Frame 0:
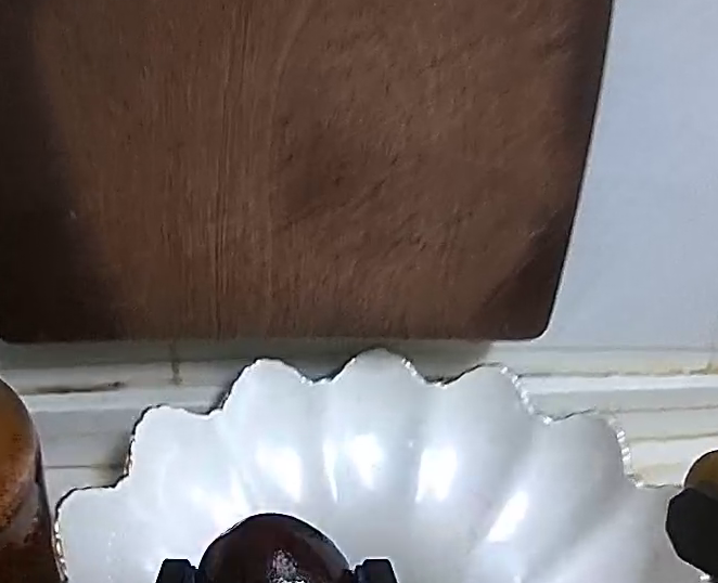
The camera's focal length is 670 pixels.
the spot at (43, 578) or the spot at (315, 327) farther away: spot at (315, 327)
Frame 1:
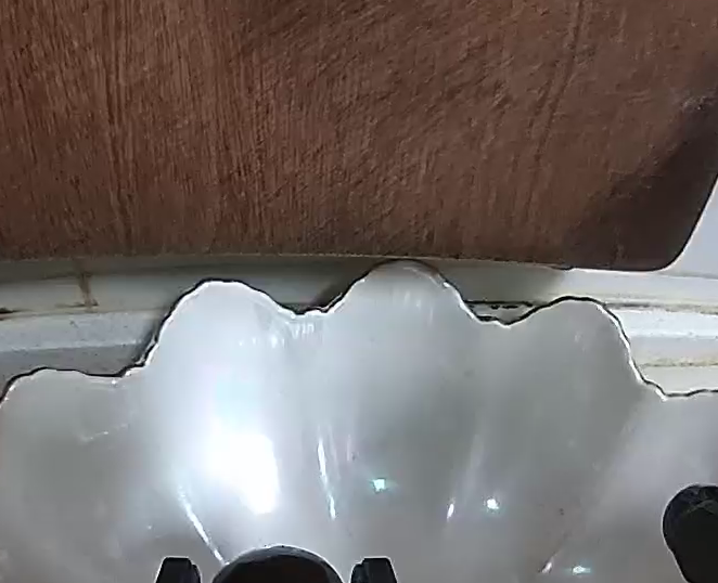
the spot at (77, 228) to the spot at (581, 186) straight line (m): 0.130
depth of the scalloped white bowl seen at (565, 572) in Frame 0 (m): 0.294
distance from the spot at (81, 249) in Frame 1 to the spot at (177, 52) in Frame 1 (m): 0.061
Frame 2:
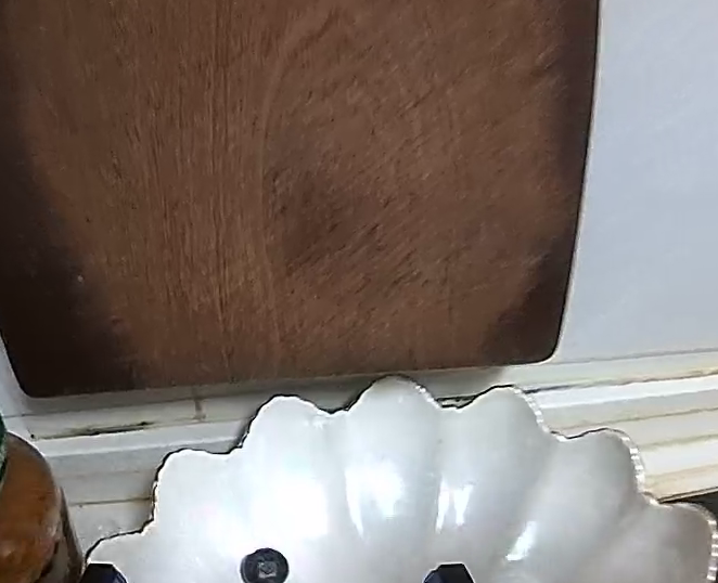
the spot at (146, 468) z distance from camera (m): 0.354
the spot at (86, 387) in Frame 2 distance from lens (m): 0.299
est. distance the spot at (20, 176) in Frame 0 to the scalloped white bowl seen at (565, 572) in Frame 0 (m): 0.307
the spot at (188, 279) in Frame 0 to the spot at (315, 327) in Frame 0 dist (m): 0.062
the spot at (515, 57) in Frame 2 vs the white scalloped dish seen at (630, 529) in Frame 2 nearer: spot at (515, 57) in Frame 2
